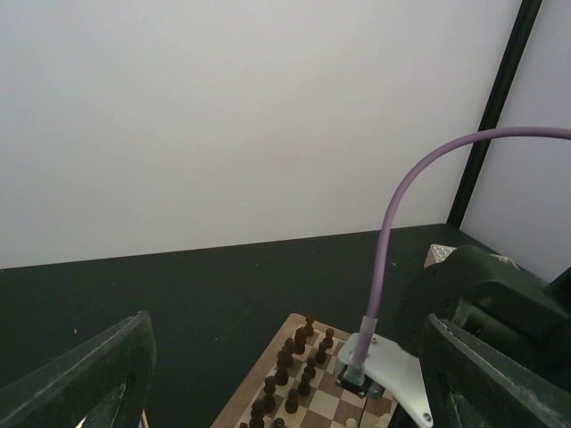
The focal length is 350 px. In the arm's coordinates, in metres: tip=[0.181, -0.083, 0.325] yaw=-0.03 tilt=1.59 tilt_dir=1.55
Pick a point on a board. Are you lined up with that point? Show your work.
Board: at (327, 406)
Where the gripper would land if lowered vertically: below the image
Error right in the image ≈ 0.079 m
Error up in the image ≈ 0.206 m
Image right, in the arm's axes = (cos(yaw), sin(yaw)) = (cos(-0.03), sin(-0.03)) = (1.000, -0.030)
Image up, in the arm's axes = (-sin(yaw), cos(yaw)) = (0.030, 1.000)
Move = error right × image right + error up × image up = 0.079 × (1.000, -0.030) + 0.206 × (0.030, 1.000) = (0.085, 0.204) m
Goal = tip + move = (0.181, -0.083) + (0.085, 0.204) = (0.266, 0.121) m
Length of the move = √(0.085² + 0.204²) = 0.221 m
Lined up (within 0.02 m)? 0.221 ≥ 0.02, so no
